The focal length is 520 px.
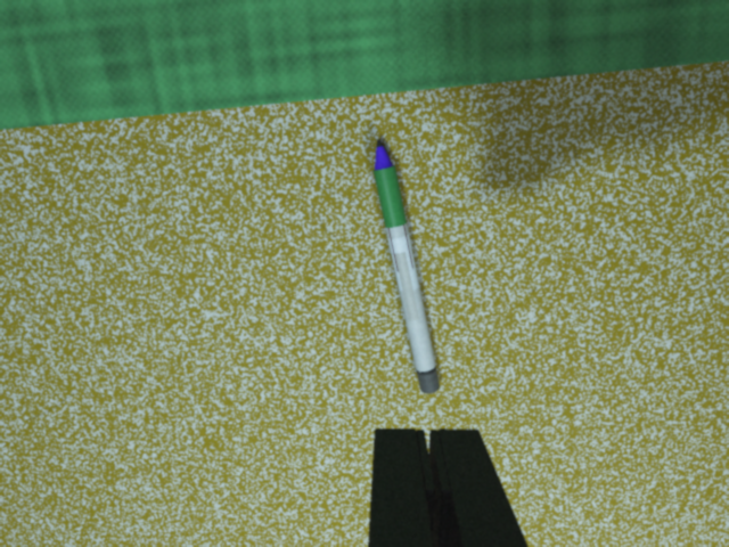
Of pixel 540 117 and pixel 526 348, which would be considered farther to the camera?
pixel 526 348

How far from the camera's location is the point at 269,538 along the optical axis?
0.801ft

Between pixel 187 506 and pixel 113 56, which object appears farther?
pixel 187 506

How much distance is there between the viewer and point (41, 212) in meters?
0.200

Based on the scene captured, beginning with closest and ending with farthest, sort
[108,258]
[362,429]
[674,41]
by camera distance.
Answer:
[674,41] < [108,258] < [362,429]

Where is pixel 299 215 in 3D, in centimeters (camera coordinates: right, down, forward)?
(-2.5, -2.2, 19.8)

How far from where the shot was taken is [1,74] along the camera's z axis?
0.185m

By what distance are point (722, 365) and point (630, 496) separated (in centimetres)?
7.1

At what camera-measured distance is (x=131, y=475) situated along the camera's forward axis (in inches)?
9.28

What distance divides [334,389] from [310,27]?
140 millimetres

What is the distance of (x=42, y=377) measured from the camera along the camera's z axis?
0.222m

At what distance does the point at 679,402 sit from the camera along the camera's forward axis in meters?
0.218

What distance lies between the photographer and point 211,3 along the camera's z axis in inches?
6.96

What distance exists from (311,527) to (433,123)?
187 mm

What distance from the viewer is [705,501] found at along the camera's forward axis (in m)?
0.232

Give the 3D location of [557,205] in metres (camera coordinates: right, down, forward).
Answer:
(0.072, -0.025, 0.194)

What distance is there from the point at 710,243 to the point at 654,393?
6.6 centimetres
